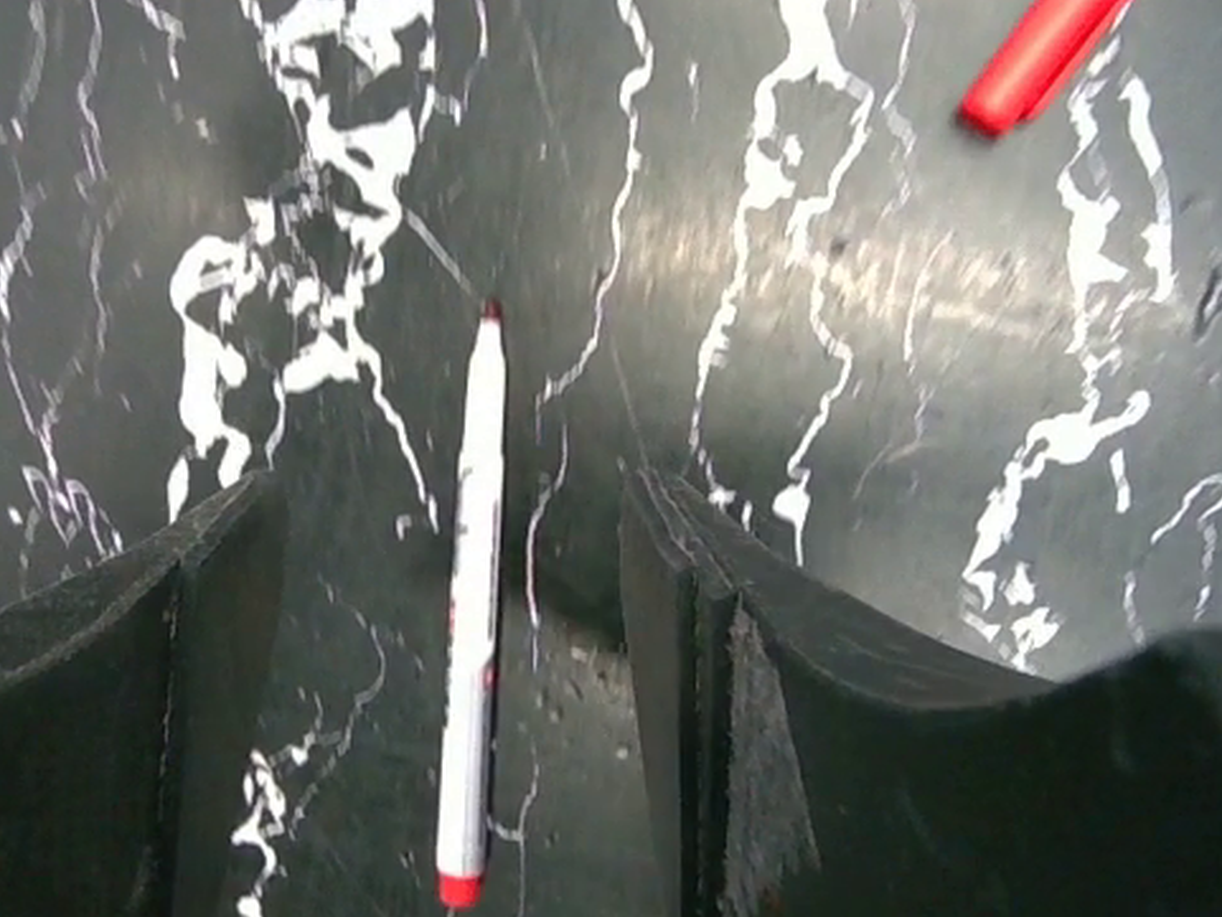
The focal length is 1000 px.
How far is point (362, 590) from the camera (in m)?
0.23
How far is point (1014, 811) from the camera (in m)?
0.05
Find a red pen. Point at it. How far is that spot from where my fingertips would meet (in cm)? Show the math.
Where the fingertips would meet: at (452, 490), depth ≈ 14.9 cm
Red pen: at (473, 598), depth ≈ 22.3 cm
Forward = object depth − fingertip depth = 22.3 − 14.9 = 7.4 cm
Right of the fingertips ≈ 0.1 cm
Down from the fingertips ≈ 3.2 cm
Total distance = √(forward² + right² + down²) = √(7.4² + 0.1² + 3.2²) = 8.1 cm
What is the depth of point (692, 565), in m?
0.10
